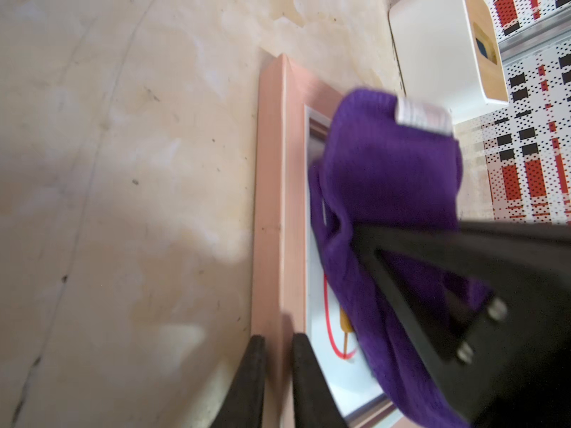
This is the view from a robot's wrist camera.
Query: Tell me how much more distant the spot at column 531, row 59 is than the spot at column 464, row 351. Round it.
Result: The gap is 42 cm.
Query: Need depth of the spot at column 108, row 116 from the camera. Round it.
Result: 8 cm or so.
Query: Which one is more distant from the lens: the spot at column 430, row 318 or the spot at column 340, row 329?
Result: The spot at column 340, row 329 lies farther out.
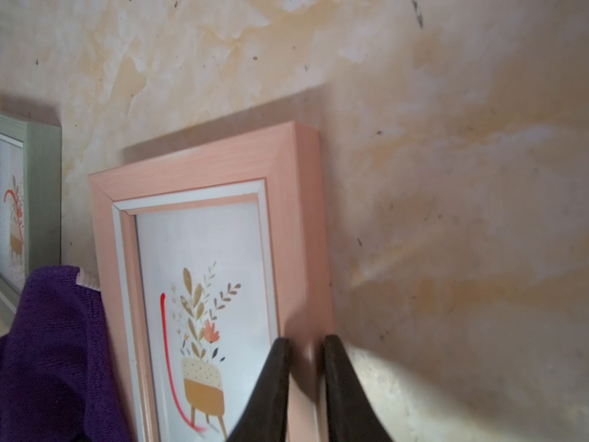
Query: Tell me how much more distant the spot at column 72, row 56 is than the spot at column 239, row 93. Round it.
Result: The gap is 8 cm.
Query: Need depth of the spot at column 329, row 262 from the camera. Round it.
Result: 11 cm or so.
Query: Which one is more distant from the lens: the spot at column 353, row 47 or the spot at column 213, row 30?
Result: The spot at column 213, row 30 lies farther out.
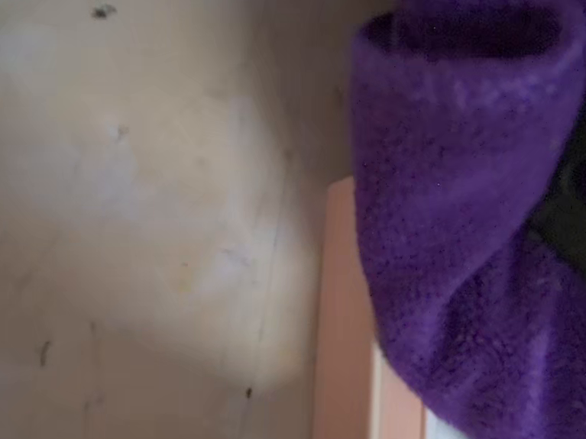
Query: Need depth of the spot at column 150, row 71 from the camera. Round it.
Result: 10 cm or so.
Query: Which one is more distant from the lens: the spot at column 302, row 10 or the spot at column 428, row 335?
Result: The spot at column 302, row 10 lies farther out.
